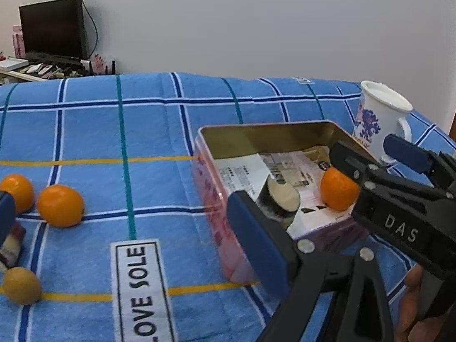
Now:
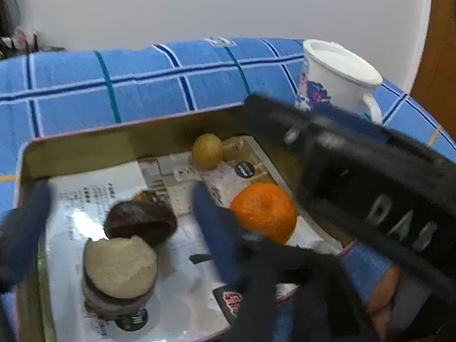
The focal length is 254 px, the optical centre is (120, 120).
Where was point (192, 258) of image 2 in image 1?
[303, 209]
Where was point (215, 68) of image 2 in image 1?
[302, 98]
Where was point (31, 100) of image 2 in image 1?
[181, 105]
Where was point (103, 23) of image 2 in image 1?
[178, 58]
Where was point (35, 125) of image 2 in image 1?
[185, 124]
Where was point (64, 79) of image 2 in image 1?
[204, 93]
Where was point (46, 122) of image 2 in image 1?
[193, 123]
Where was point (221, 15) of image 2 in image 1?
[287, 59]
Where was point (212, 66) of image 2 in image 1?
[300, 97]
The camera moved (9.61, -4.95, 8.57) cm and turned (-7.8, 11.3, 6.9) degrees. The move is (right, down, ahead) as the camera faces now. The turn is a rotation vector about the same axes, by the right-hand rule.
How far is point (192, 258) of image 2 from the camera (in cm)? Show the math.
Match in image 1: (303, 209)
Lens distortion: too large to triangulate
Depth ~ 14.1 cm
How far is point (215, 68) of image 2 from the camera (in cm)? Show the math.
Match in image 1: (302, 98)
Lens distortion: too large to triangulate
Depth ~ 26.6 cm
